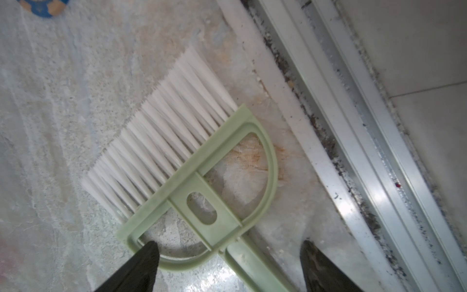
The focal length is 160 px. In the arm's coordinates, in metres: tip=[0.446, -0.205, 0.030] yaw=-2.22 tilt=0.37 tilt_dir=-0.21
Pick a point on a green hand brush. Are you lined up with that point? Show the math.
Green hand brush: at (199, 182)
Where the gripper would land: (225, 242)
Error right in the picture ≈ -0.016 m
Error up in the picture ≈ 0.036 m
Picture right, in the arm's axes = (cos(yaw), sin(yaw)) = (cos(-2.22), sin(-2.22)) = (-0.605, -0.797)
Picture up, in the arm's axes = (-sin(yaw), cos(yaw)) = (0.797, -0.605)
Move = error right × picture right + error up × picture up = -0.016 × (-0.605, -0.797) + 0.036 × (0.797, -0.605) = (0.038, -0.009) m
Goal = tip + move = (0.446, -0.205) + (0.038, -0.009) = (0.484, -0.214) m
Length of the move = √(0.038² + (-0.009)²) = 0.039 m
Lined up (within 0.02 m)? 0.039 ≥ 0.02, so no
